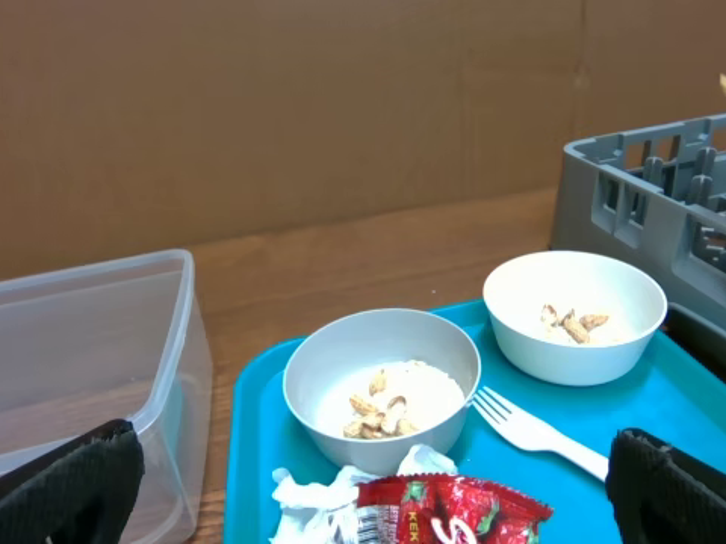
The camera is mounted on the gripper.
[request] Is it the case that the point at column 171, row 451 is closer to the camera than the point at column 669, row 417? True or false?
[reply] true
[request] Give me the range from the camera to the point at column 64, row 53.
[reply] about 50.7 centimeters
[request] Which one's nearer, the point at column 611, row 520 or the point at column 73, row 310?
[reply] the point at column 611, row 520
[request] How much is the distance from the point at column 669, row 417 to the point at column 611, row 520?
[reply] about 8.8 centimeters
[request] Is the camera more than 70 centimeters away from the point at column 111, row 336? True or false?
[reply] false
